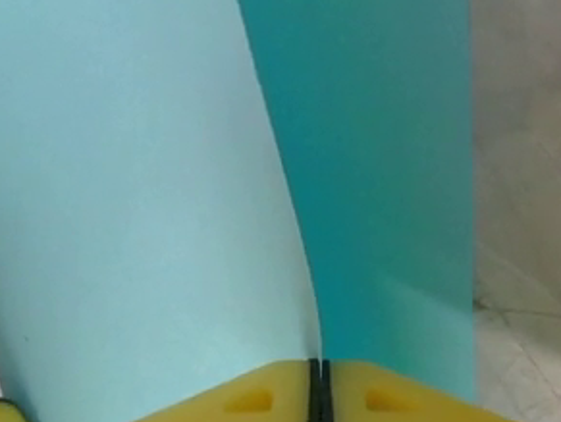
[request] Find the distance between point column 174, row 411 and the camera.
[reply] Maybe 79 millimeters.
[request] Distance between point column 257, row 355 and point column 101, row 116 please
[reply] Somewhere around 39 millimeters.
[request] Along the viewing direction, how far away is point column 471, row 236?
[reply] 97 millimeters or so.
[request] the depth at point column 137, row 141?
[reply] 101 millimeters or so.
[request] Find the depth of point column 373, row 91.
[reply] The depth is 97 millimeters.
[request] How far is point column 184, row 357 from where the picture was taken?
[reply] Roughly 112 millimeters.
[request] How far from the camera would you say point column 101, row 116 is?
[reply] It's roughly 102 millimeters from the lens.
